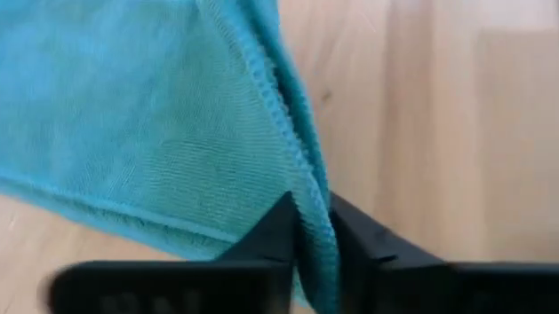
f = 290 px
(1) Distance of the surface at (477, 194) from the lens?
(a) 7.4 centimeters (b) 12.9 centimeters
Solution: b
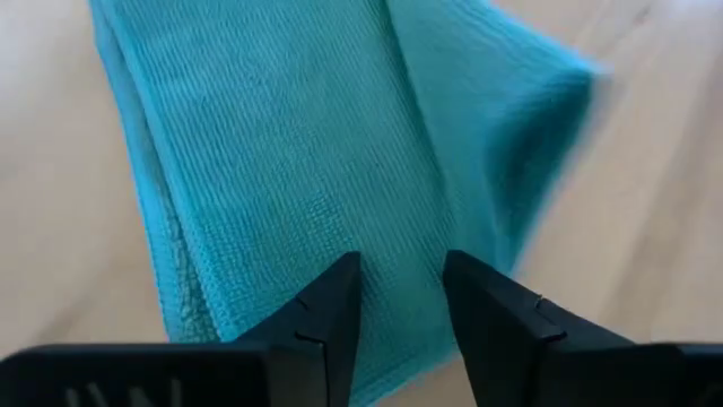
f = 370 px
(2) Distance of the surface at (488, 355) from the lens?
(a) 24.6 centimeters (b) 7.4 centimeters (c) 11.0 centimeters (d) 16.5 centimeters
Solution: b
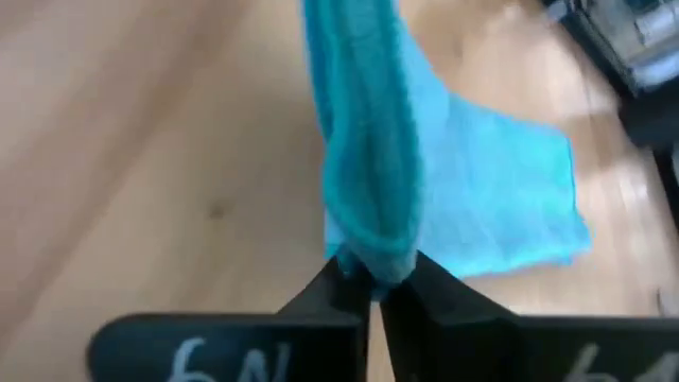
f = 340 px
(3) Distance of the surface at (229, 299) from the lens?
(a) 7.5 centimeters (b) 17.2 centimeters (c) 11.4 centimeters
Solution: c
